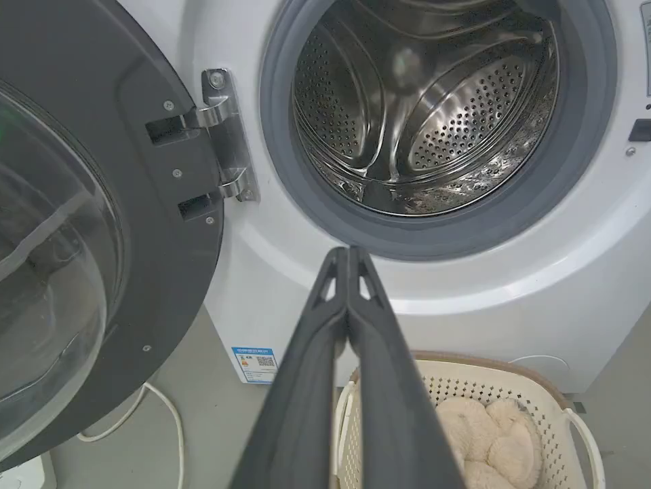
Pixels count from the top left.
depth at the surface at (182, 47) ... 11.6 in
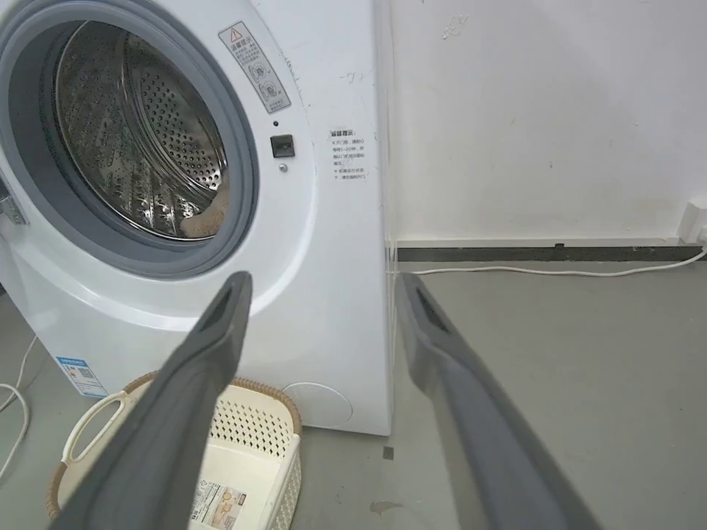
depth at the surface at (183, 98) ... 16.5 in
